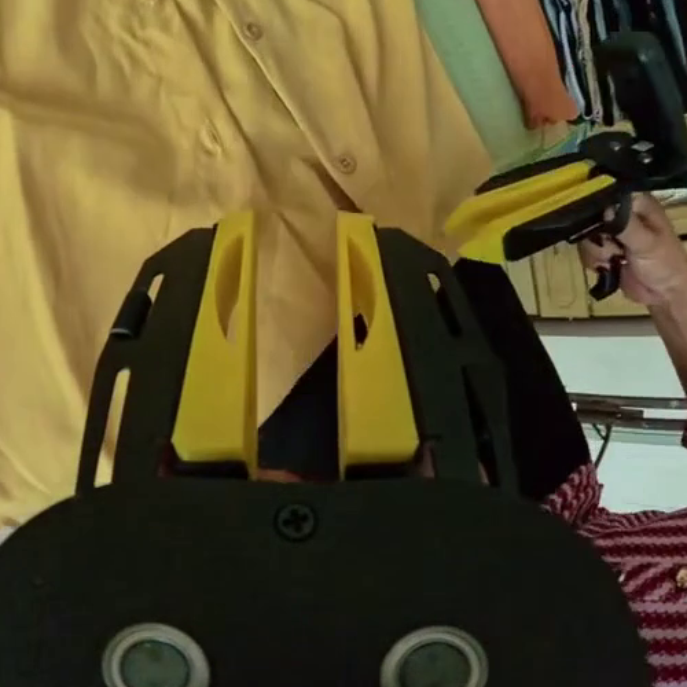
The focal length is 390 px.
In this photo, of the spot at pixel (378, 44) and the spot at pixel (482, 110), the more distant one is the spot at pixel (482, 110).
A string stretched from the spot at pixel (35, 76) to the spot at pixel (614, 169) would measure 31 cm.
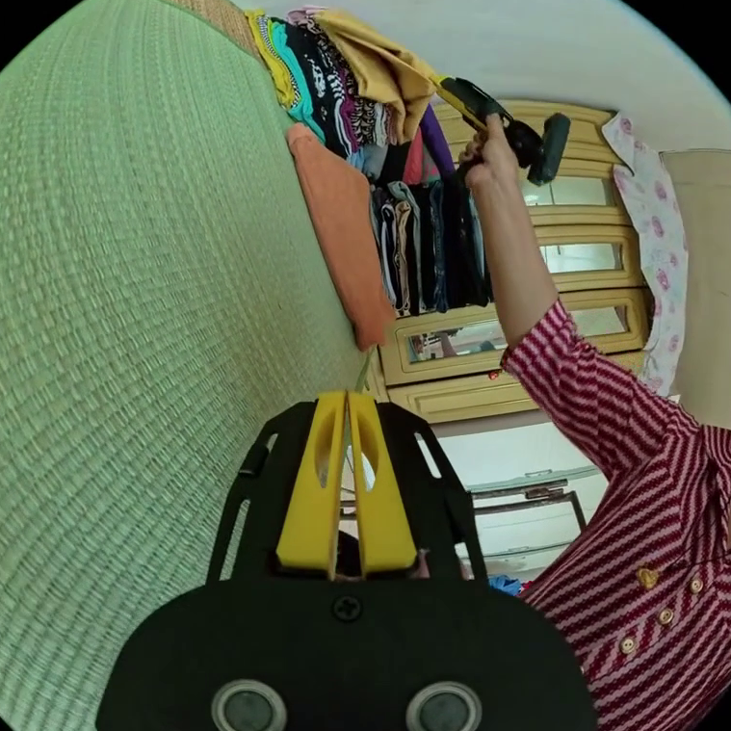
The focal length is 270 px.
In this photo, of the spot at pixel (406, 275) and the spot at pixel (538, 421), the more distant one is the spot at pixel (538, 421).
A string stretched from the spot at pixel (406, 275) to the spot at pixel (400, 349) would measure 63 cm.
